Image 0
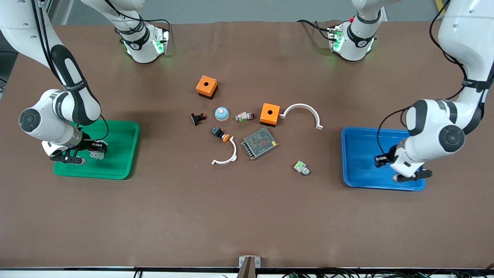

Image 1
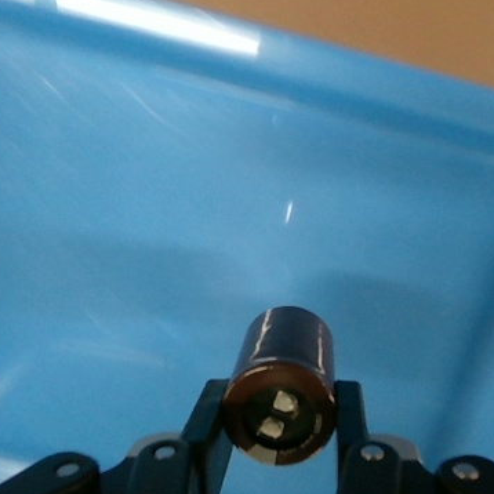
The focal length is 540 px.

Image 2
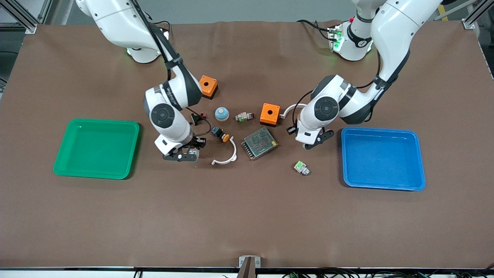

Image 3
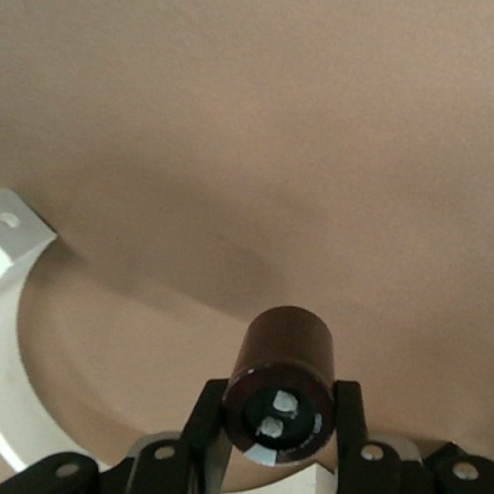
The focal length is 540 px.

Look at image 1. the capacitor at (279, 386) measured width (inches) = 1.1
